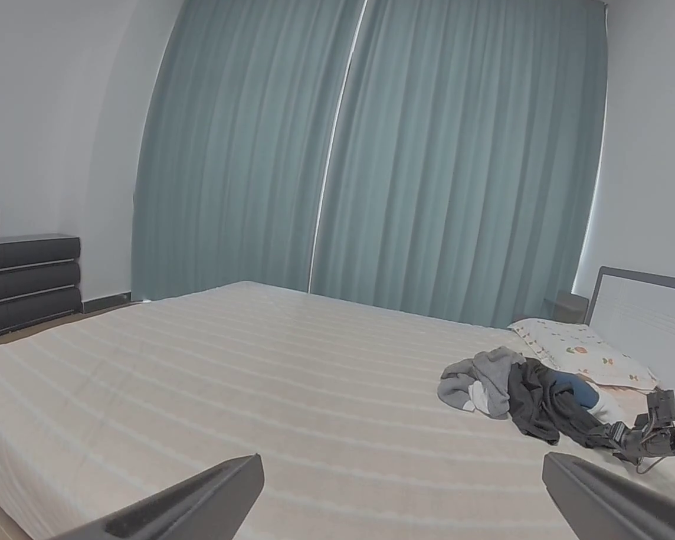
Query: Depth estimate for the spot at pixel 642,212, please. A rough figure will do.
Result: 100 centimeters
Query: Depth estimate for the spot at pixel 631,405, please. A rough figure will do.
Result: 62 centimeters
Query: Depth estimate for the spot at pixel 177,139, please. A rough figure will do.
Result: 219 centimeters
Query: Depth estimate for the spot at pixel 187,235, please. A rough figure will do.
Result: 222 centimeters
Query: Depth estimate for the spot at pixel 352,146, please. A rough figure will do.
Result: 187 centimeters
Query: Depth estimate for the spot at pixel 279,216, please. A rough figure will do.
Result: 202 centimeters
